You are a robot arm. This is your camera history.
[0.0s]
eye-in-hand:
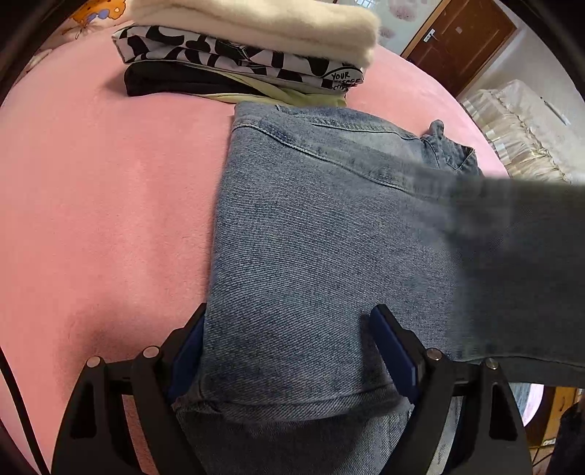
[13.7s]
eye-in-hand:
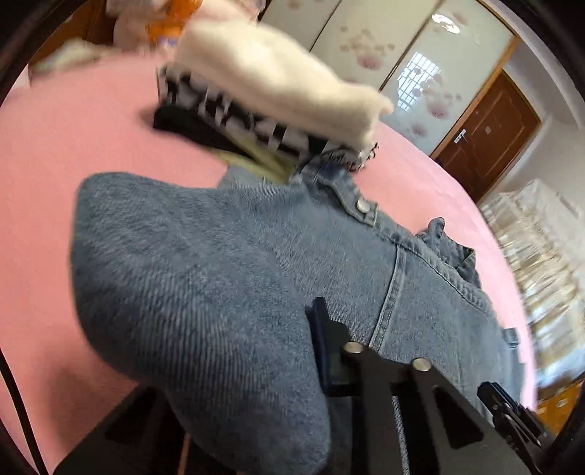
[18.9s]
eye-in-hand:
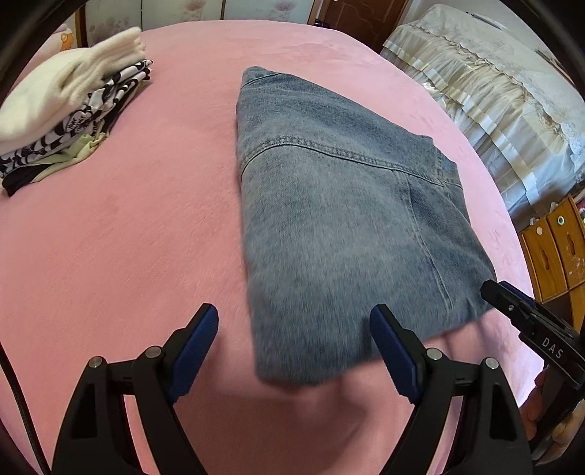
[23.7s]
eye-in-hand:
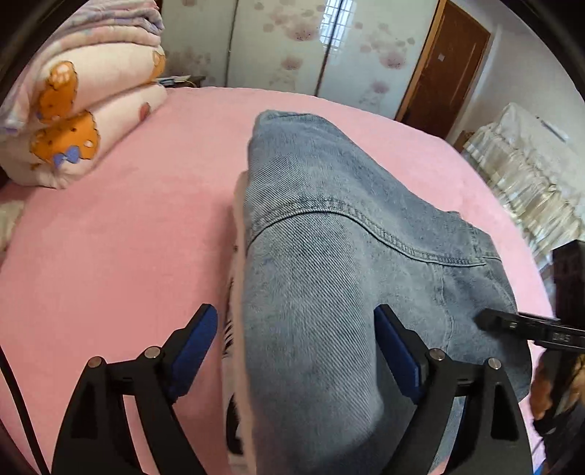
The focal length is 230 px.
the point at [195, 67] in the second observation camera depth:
174mm.
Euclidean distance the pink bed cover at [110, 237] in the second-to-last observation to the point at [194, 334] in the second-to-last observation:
136mm.
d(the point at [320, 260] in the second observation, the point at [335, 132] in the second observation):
132mm.
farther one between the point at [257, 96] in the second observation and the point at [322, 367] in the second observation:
The point at [257, 96] in the second observation.
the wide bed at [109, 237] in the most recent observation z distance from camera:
247mm.
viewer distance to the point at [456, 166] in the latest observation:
887mm.
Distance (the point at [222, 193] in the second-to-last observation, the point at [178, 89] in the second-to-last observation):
277mm.
